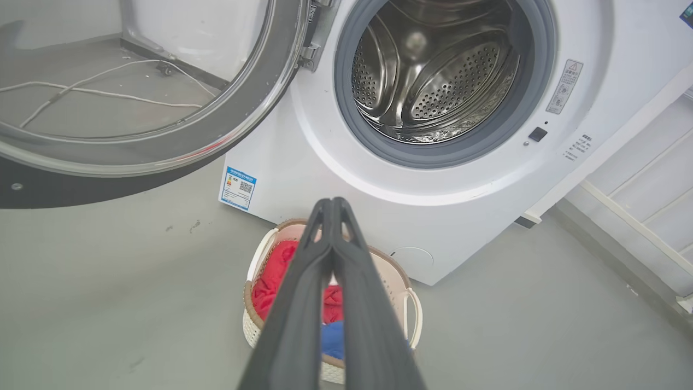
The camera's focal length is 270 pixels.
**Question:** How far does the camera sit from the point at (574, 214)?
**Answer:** 1.509 meters

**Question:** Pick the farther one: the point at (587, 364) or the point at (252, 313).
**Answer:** the point at (587, 364)

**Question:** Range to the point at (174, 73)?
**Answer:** 1.037 meters

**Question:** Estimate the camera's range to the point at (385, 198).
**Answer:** 0.573 meters

